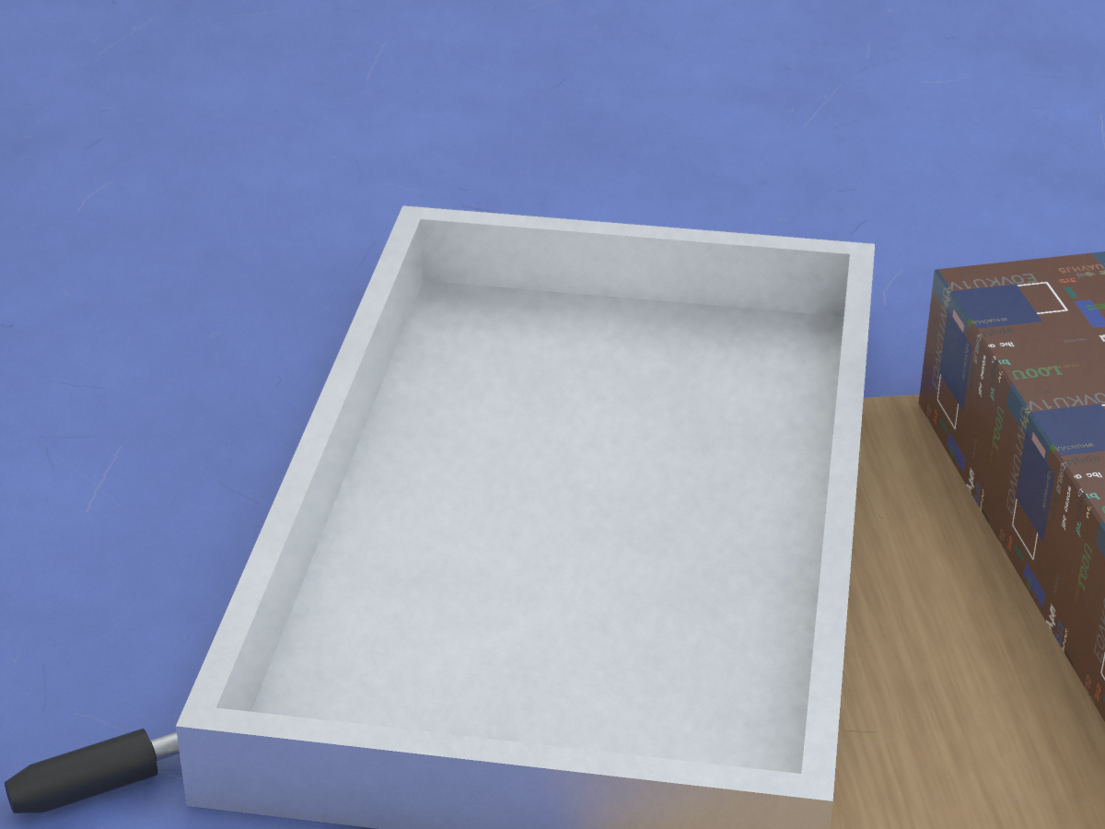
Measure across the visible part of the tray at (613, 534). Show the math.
Physical size ≈ 15.9 cm
Edge pixels: (271, 507), (851, 554)
Apparent size = √((851 − 271)² + (554 − 507)²) = 582 px
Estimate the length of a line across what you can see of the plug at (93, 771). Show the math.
Physical size ≈ 1.2 cm
Edge pixels: (85, 746), (101, 792)
Apparent size = √((101 − 85)² + (792 − 746)²) = 49 px
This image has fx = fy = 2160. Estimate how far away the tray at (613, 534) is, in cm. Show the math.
Distance = focal length × physical size / apparent size = 2160 × 15.9 / 582 = 59.0 cm
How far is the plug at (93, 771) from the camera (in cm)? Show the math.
Distance = focal length × physical size / apparent size = 2160 × 1.2 / 49 = 52.9 cm
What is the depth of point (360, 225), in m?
0.776
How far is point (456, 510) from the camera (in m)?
0.633
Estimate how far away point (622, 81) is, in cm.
87.0
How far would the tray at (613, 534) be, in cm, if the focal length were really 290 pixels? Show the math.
Distance = focal length × physical size / apparent size = 290 × 15.9 / 582 = 7.9 cm
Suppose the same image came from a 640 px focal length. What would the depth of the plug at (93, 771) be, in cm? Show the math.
Distance = focal length × physical size / apparent size = 640 × 1.2 / 49 = 15.7 cm
